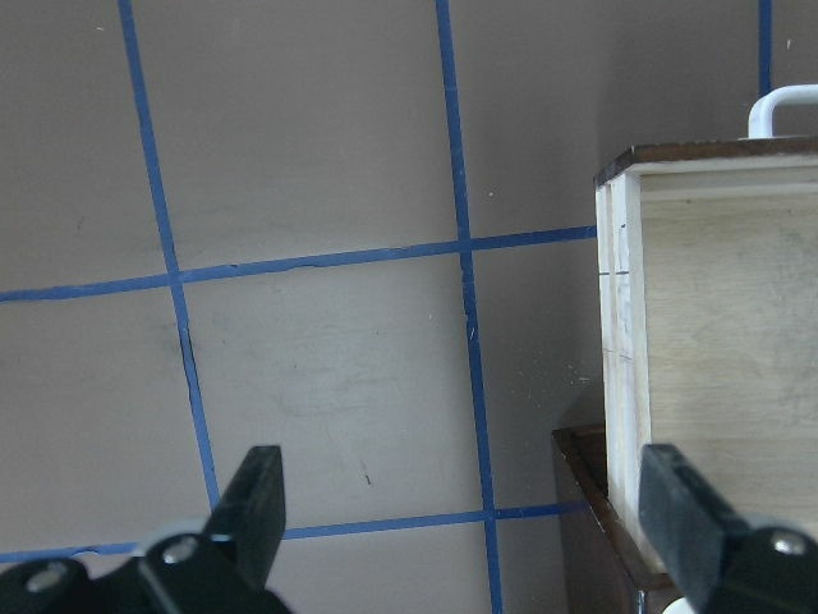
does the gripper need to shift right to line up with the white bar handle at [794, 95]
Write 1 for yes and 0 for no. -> 1
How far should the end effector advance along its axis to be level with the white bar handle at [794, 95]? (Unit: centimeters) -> about 20.3 centimeters
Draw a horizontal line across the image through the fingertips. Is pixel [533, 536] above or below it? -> below
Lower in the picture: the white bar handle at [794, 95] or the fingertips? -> the fingertips
